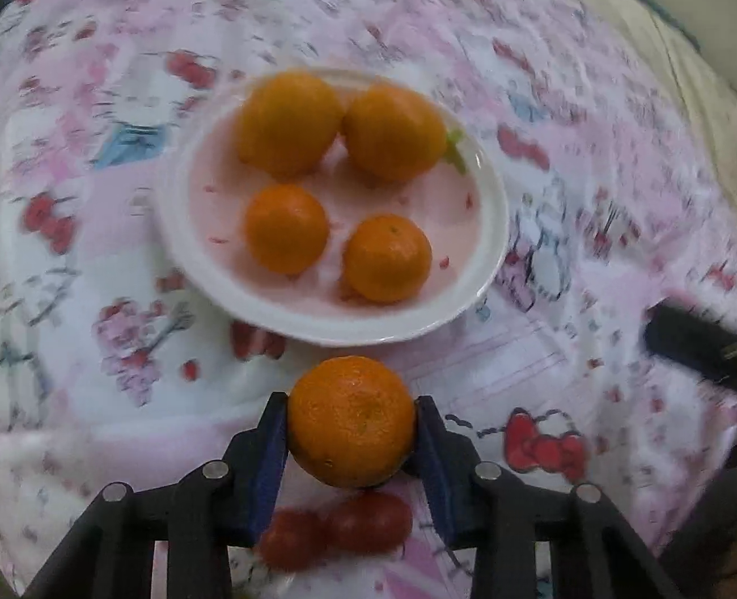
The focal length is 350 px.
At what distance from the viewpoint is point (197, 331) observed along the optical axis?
15.1 cm

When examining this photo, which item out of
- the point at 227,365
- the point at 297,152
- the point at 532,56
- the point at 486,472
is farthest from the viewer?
the point at 532,56

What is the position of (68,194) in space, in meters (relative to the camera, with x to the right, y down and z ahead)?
(-0.174, -0.065, 0.141)

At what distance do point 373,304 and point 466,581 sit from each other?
0.150 meters

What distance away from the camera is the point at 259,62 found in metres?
0.211

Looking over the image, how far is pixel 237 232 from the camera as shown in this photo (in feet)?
0.567

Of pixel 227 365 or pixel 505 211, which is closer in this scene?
pixel 227 365

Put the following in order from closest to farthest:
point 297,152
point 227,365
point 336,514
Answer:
point 336,514
point 227,365
point 297,152

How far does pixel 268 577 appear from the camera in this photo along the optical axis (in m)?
0.118

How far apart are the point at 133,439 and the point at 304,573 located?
9.9 centimetres

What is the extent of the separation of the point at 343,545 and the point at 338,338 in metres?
0.091

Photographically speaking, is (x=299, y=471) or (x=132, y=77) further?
(x=132, y=77)

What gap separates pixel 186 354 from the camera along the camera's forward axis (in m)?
0.146

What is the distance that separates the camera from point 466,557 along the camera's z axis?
133mm

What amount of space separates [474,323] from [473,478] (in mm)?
119

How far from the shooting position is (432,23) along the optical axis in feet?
0.931

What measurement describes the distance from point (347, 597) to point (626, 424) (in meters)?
0.188

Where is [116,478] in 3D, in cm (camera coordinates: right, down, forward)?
(-11.1, 7.9, 11.0)

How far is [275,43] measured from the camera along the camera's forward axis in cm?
21.6

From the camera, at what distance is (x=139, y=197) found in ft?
0.513

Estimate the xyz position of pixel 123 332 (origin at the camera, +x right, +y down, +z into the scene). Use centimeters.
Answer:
(-11.7, 1.5, 13.7)

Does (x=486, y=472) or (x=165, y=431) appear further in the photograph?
(x=165, y=431)

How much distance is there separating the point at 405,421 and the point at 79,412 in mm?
142
